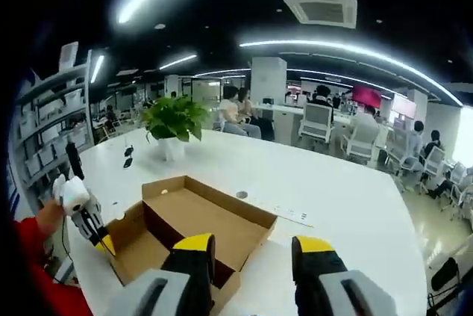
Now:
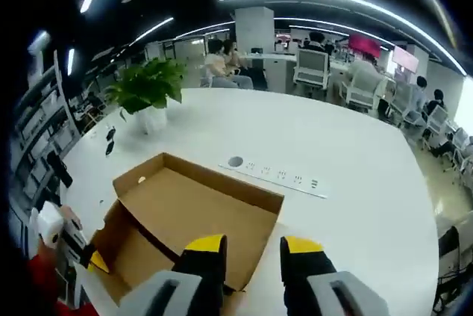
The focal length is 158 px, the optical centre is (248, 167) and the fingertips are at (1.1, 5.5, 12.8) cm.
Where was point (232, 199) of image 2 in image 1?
[236, 216]
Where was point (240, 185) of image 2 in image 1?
[243, 204]
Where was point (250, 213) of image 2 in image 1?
[249, 226]
